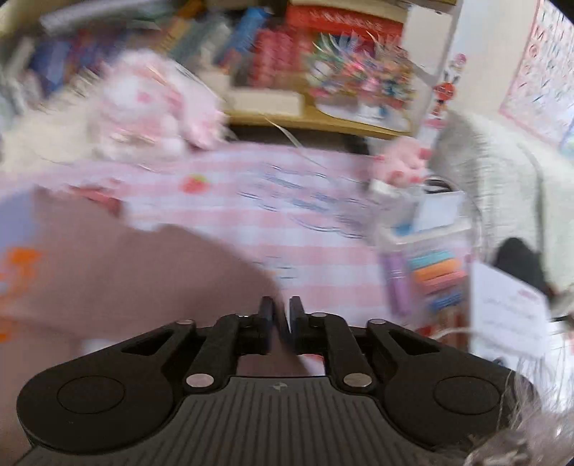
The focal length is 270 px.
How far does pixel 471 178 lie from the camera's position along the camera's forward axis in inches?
21.26

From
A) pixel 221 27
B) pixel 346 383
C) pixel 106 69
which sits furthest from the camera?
pixel 221 27

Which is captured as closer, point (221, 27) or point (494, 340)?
point (494, 340)

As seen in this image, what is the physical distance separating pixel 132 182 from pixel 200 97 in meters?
0.162

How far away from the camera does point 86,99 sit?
1.176 ft

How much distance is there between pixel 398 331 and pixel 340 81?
0.432m

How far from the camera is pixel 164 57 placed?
303mm

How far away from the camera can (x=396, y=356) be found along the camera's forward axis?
0.063 metres

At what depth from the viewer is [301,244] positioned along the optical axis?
0.318 meters

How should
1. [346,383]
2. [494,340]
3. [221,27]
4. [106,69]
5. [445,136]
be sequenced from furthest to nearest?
[445,136] > [221,27] > [106,69] > [494,340] > [346,383]

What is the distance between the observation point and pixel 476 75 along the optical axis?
50.8 cm

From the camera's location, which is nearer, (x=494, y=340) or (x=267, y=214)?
(x=494, y=340)

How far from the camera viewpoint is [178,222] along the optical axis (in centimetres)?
31.9

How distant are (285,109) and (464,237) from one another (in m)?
0.359

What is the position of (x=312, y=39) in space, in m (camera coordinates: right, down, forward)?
(0.056, -0.329, 0.348)

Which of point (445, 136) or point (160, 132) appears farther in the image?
point (445, 136)

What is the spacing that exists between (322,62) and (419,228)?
305mm

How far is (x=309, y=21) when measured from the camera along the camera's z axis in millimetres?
330

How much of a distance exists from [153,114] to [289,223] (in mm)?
247

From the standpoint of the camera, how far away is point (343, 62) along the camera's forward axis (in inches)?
14.15

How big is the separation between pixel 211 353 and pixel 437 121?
0.480 meters

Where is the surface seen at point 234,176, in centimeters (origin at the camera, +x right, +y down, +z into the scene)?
(-6.3, -9.1, 37.7)

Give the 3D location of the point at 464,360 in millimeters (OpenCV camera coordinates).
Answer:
(51, 33, 55)
